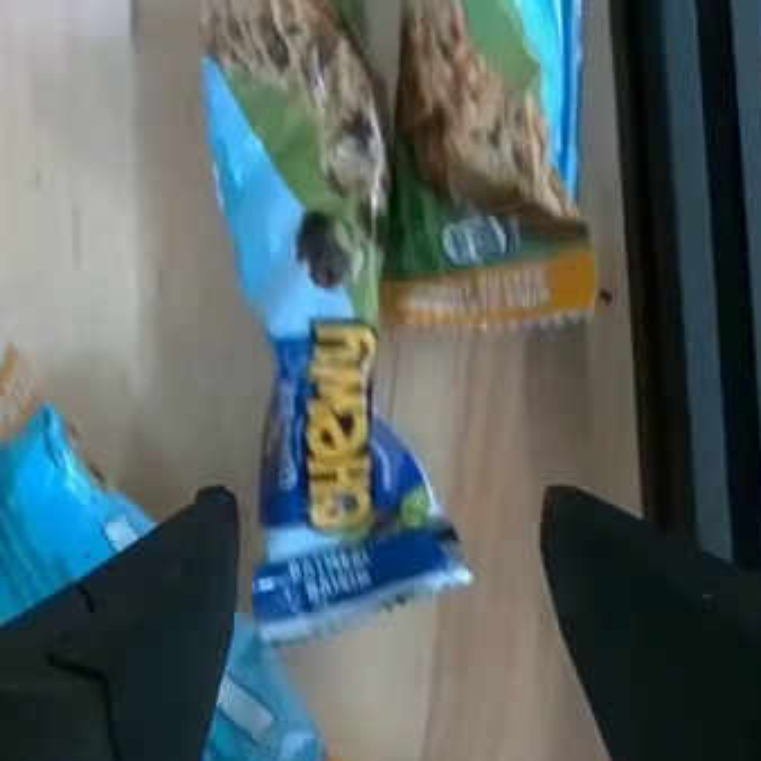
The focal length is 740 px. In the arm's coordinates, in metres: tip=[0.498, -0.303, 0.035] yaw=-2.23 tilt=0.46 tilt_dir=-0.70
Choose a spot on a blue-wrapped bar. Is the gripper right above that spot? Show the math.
Blue-wrapped bar: pixel (332, 451)
Spot straight below the gripper: (399, 516)
Error right in the image ≈ -0.012 m
Error up in the image ≈ 0.010 m
Image right, in the arm's axes = (cos(yaw), sin(yaw)) = (cos(-2.23), sin(-2.23)) = (-0.612, -0.790)
Image up, in the arm's axes = (-sin(yaw), cos(yaw)) = (0.790, -0.612)
Move = error right × image right + error up × image up = -0.012 × (-0.612, -0.790) + 0.010 × (0.790, -0.612) = (0.015, 0.003) m
Target = tip + move = (0.498, -0.303) + (0.015, 0.003) = (0.513, -0.300) m
Distance to move = √(0.015² + 0.003²) = 0.015 m
Lined up (within 0.02 m)? 0.015 < 0.02, so yes
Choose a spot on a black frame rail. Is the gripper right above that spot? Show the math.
Black frame rail: pixel (703, 269)
Spot straight below the gripper: (399, 516)
Error right in the image ≈ 0.057 m
Error up in the image ≈ 0.044 m
Image right, in the arm's axes = (cos(yaw), sin(yaw)) = (cos(-2.23), sin(-2.23)) = (-0.612, -0.790)
Image up, in the arm's axes = (-sin(yaw), cos(yaw)) = (0.790, -0.612)
Move = error right × image right + error up × image up = 0.057 × (-0.612, -0.790) + 0.044 × (0.790, -0.612) = (0.000, -0.072) m
Target = tip + move = (0.498, -0.303) + (0.000, -0.072) = (0.498, -0.375) m
Distance to move = √(0.000² + (-0.072)²) = 0.072 m
Lined up (within 0.02 m)? 0.072 ≥ 0.02, so no
